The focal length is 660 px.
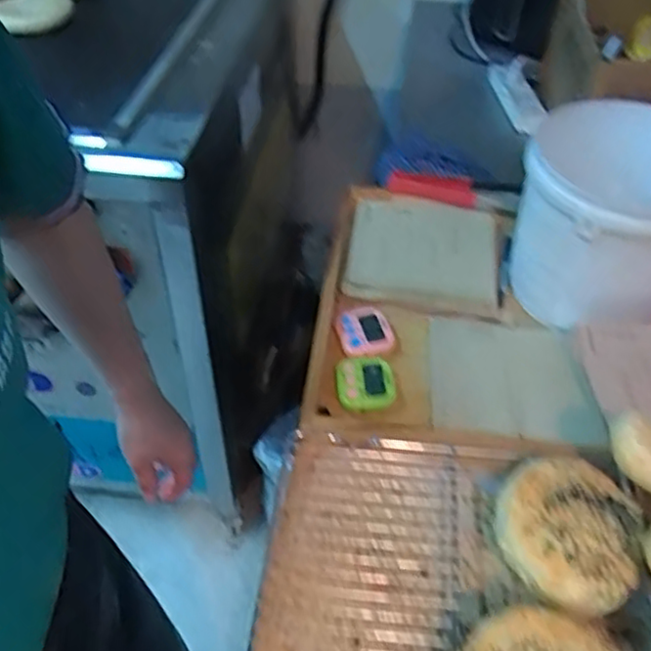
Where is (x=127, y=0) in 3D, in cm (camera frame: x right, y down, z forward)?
(-37.7, -61.9, 126.6)

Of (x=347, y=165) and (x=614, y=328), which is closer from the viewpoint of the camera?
(x=614, y=328)

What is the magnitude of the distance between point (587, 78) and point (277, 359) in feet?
2.958

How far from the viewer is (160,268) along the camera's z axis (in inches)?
36.77

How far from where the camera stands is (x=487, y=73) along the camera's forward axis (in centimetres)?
132.7

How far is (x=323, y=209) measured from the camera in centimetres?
188.6

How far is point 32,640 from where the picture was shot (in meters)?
0.331

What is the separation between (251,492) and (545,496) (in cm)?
112.0

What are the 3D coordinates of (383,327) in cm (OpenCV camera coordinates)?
(6.6, 0.3, 75.8)

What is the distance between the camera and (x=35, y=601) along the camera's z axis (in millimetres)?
327

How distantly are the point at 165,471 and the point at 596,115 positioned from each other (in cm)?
71.7

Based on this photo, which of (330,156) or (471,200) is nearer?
(471,200)

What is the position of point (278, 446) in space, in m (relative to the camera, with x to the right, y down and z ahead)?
(-0.087, 0.220, 1.213)

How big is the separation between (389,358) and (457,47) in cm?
98.9

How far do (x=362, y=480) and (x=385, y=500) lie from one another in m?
0.026

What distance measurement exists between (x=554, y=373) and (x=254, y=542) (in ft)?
3.110

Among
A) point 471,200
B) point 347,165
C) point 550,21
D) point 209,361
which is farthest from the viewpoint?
point 347,165

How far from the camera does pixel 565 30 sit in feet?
3.496

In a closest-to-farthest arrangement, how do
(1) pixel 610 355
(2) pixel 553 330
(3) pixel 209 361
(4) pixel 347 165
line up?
(1) pixel 610 355
(2) pixel 553 330
(3) pixel 209 361
(4) pixel 347 165

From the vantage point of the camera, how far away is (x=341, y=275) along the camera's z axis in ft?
2.623

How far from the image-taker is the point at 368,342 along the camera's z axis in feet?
2.428

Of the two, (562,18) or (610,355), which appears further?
(562,18)

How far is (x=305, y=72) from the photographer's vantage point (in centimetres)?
171.5
